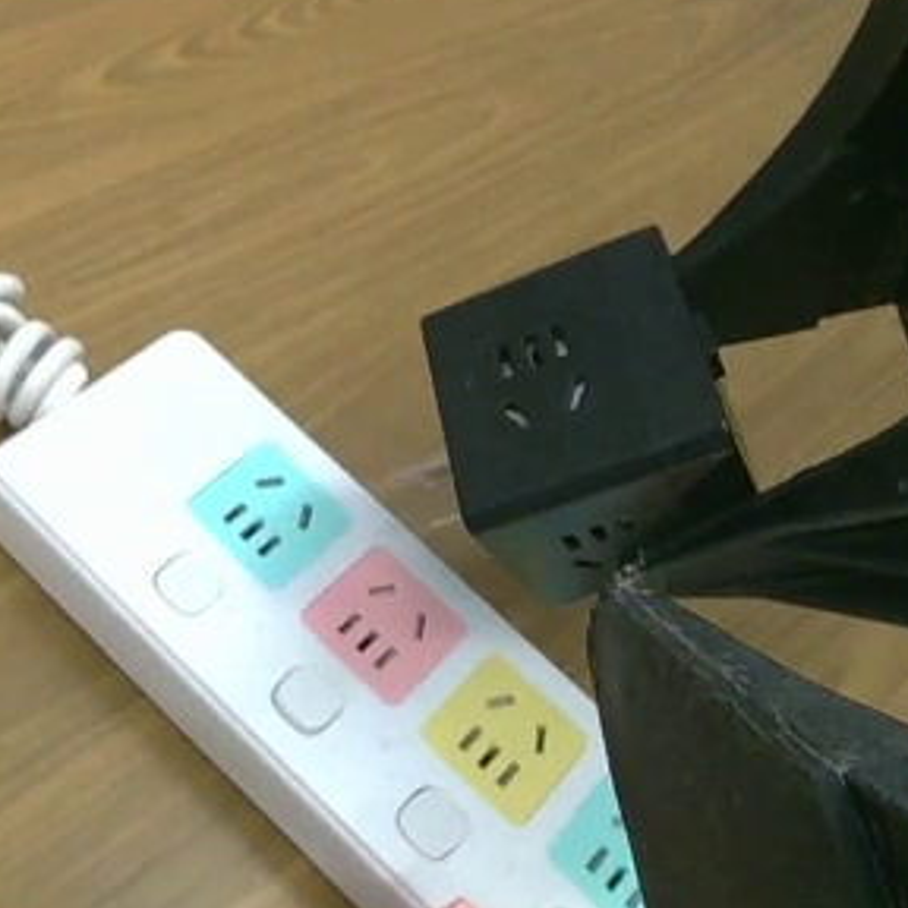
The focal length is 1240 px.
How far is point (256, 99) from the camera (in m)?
0.46
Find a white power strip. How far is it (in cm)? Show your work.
Pixel: (401, 733)
Edges: (321, 865), (535, 651)
Size in the image = sqrt((535 - 321)**2 + (865 - 651)**2) = 303 px
True size ~ 7.9 cm
Distance from the camera = focal length * true size / size in the image = 1240 * 7.9 / 303 = 32.3 cm
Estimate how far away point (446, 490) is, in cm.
38.5
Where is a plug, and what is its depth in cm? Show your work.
Pixel: (578, 370)
Edges: (524, 279), (635, 550)
Size in the image = sqrt((635 - 524)**2 + (550 - 279)**2) = 293 px
True size ~ 6.5 cm
Distance from the camera = focal length * true size / size in the image = 1240 * 6.5 / 293 = 27.5 cm
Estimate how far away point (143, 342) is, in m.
0.39
